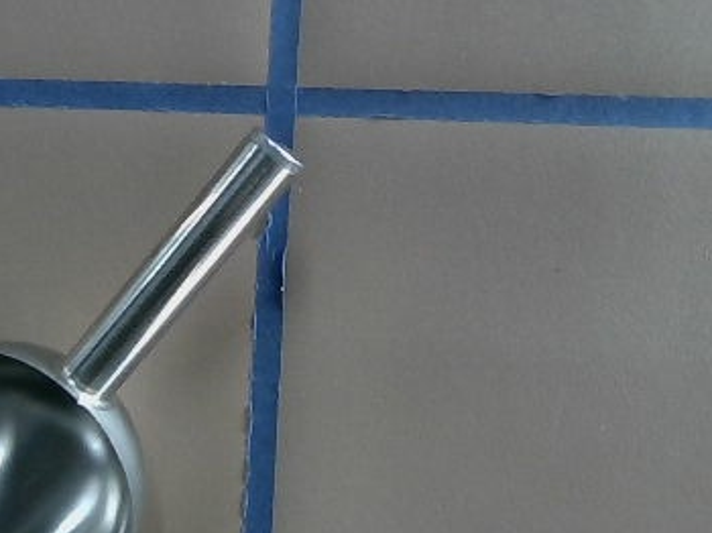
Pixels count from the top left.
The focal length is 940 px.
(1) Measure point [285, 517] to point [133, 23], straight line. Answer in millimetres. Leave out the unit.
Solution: 180
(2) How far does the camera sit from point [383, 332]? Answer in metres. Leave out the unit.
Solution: 0.324
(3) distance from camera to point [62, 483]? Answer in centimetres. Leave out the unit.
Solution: 29.1
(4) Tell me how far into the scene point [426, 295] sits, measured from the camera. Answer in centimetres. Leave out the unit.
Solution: 32.4
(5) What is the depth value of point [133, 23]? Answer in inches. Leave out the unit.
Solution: 12.7
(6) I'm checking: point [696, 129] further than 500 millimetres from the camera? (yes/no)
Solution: No
